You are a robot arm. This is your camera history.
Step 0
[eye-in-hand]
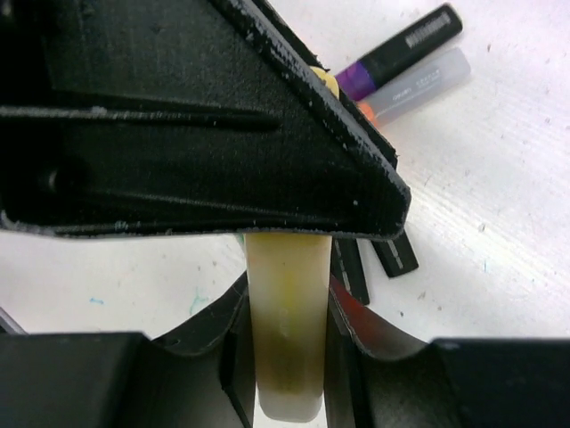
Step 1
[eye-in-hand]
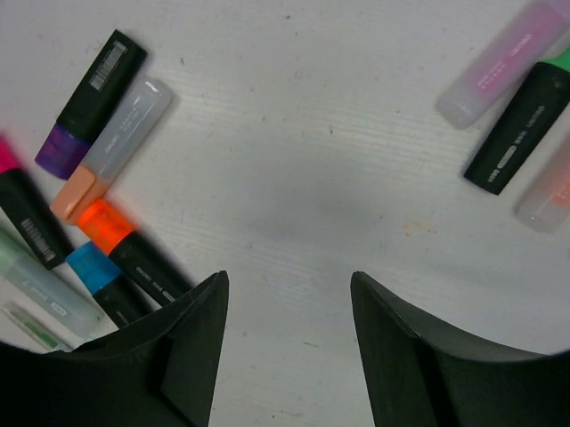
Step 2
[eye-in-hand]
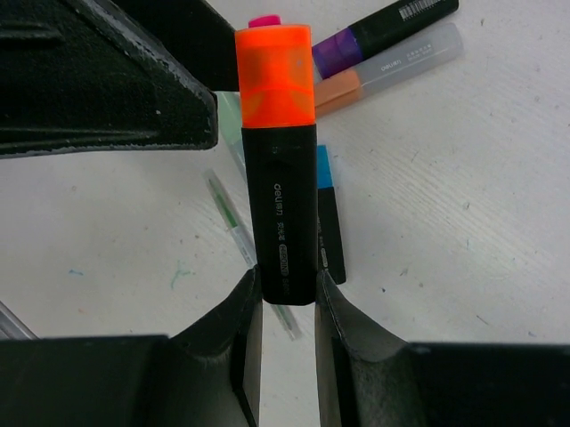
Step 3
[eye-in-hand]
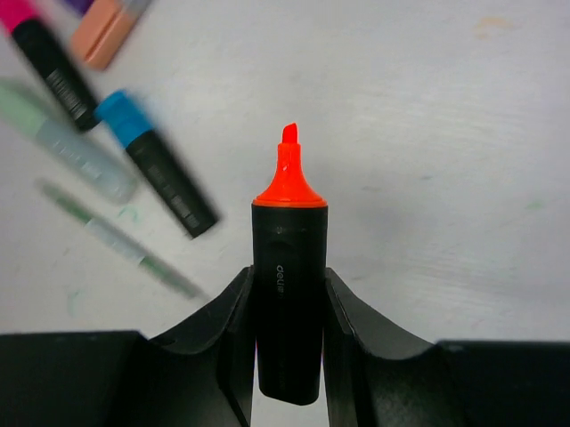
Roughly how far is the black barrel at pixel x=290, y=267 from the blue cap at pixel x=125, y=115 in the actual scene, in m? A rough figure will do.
0.17 m.
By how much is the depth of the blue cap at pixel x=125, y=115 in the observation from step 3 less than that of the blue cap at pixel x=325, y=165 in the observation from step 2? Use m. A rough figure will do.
0.04 m.
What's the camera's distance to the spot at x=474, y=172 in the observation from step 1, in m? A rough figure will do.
0.21 m.
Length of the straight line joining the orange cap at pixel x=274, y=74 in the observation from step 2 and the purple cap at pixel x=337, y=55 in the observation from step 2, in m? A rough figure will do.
0.16 m.
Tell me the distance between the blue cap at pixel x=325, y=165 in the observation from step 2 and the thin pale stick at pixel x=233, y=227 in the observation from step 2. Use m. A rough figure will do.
0.09 m.
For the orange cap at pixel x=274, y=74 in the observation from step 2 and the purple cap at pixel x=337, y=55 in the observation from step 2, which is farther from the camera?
The purple cap.
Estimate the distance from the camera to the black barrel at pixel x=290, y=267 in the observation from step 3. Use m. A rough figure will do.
0.11 m.
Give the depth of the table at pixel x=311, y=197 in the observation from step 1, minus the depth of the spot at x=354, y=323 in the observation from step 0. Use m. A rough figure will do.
0.14 m.
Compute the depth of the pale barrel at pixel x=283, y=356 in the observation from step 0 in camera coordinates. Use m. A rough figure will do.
0.11 m.
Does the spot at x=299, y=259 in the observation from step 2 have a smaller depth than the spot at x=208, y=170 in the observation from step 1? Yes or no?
Yes.
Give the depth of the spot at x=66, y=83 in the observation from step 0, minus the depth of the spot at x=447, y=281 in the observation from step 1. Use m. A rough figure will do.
-0.17 m.
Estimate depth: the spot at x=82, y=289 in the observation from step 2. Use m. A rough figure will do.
0.33 m.
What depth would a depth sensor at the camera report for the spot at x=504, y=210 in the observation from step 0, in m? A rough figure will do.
0.25 m.
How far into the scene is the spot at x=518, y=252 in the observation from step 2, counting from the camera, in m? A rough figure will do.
0.24 m.
